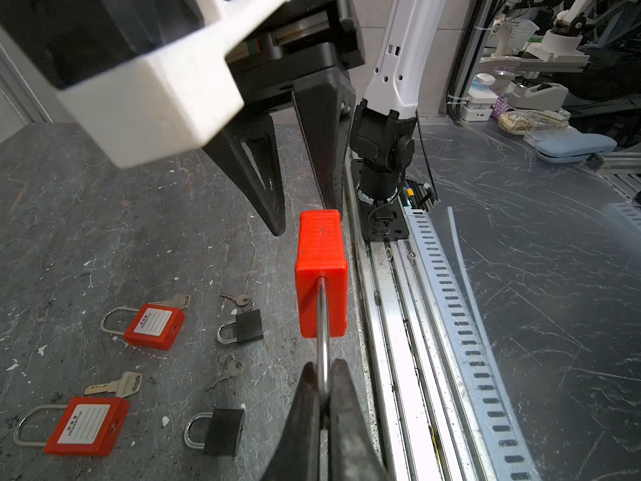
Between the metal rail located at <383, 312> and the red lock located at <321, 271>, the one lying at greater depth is the metal rail.
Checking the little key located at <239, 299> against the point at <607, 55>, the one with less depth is the little key located at <239, 299>.
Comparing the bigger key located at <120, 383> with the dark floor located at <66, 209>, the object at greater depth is the dark floor.
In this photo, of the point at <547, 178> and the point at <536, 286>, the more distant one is the point at <547, 178>.
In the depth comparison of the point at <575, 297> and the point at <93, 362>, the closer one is the point at <93, 362>.
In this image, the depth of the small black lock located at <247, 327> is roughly 31 cm.
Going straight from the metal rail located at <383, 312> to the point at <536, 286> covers 21 cm.
